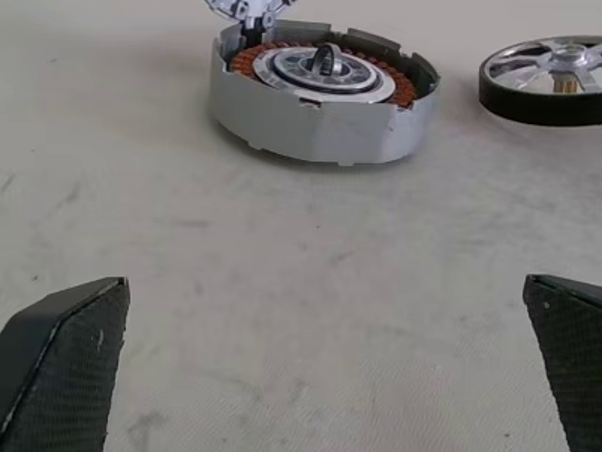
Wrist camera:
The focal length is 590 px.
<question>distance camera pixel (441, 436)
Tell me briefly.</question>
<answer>Depth: 5.4 inches.</answer>
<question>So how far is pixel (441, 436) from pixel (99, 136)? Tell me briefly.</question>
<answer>About 6.4 inches.</answer>
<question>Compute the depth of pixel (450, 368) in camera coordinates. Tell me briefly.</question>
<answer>I'd say 6.1 inches.</answer>
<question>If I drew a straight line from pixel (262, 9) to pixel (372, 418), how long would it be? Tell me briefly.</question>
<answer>approx 7.5 inches</answer>
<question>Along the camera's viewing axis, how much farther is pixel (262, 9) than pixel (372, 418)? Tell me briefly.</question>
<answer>Pixel (262, 9) sits 4.9 inches further back.</answer>
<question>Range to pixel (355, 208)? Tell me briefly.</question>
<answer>8.3 inches or so.</answer>
